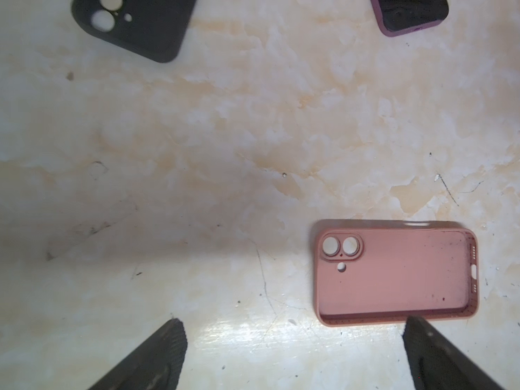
(1) To keep a napkin apart from the dark phone case at pixel <152, 35>, which side of the photo, left or right, should it be placed on?
A) left
B) right
Solution: B)
(2) From the viewpoint of someone looking back toward the camera, is the pink phone case at pixel <409, 273> on their right or left?
A) right
B) left
Solution: B)
